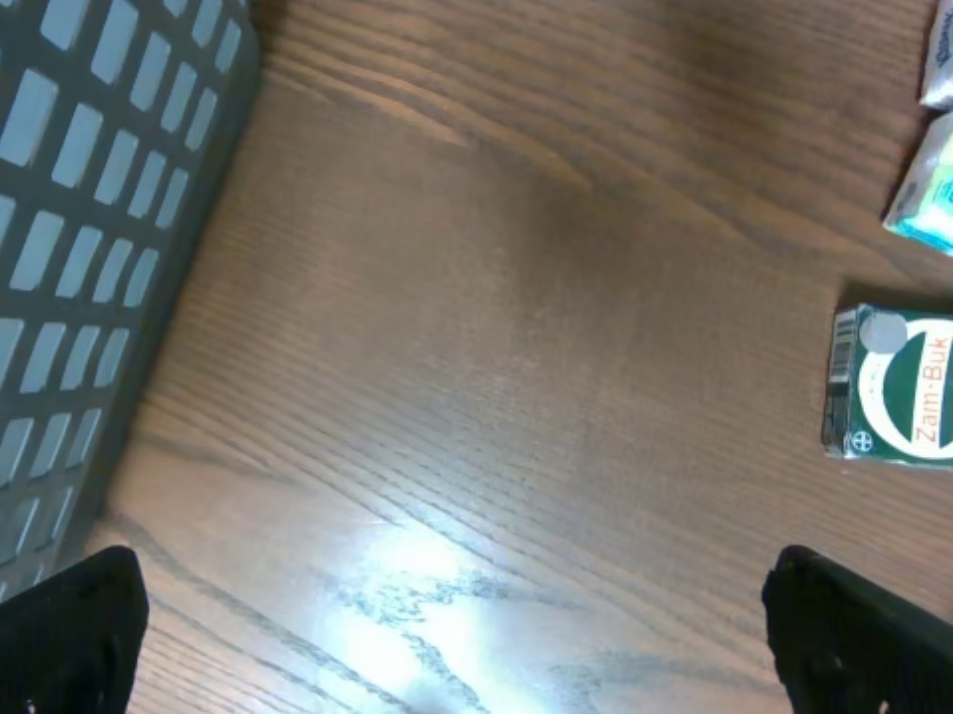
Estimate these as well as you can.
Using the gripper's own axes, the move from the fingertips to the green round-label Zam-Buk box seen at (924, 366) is 0.19 metres to the right, 0.04 metres down and 0.16 metres forward.
